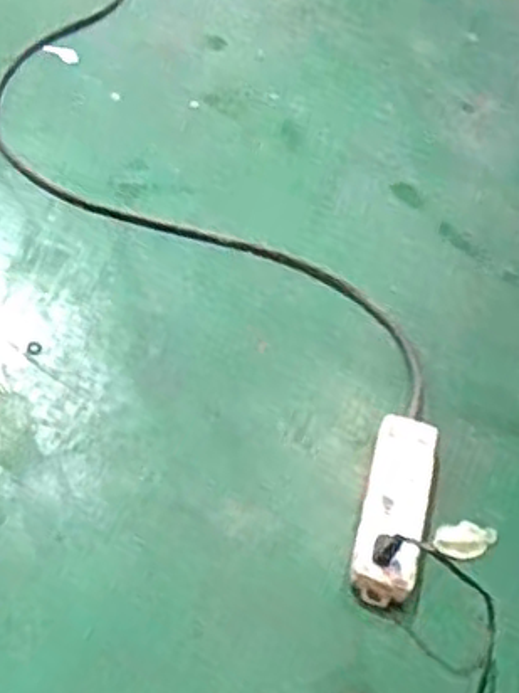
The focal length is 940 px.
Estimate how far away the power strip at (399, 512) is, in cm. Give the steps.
Edge pixels: (412, 418), (377, 608)
True span: about 17.8 cm
Span in the image = sqrt((412 - 377)^2 + (608 - 418)^2) = 193 px
Distance from the camera = focal length * true span / span in the image = 940 * 17.8 / 193 = 86.7 cm
